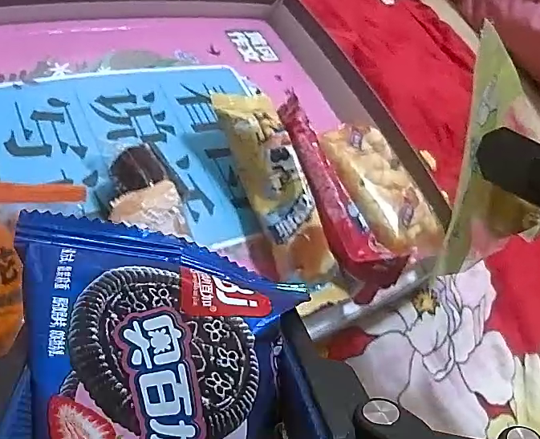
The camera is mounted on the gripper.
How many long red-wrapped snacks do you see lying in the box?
There is one long red-wrapped snack.
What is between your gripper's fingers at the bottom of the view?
A blue cookie packet
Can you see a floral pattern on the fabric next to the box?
Yes, the fabric has a floral pattern.
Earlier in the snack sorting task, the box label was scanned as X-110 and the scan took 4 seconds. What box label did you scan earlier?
X-110
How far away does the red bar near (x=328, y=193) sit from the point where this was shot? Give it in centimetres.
24.2 centimeters
